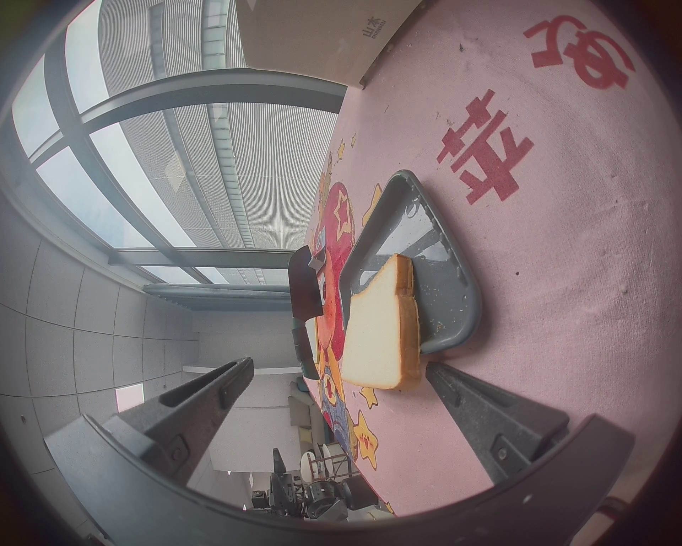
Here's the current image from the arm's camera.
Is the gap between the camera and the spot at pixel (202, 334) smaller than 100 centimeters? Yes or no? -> no
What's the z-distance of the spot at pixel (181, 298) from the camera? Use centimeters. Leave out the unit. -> 214.5
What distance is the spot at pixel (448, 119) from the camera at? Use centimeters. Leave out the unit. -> 7.6
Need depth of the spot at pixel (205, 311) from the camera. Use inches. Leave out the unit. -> 128.8
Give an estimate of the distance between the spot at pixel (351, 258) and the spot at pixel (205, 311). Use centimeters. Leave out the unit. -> 425.5
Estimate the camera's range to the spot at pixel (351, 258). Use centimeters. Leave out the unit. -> 19.1
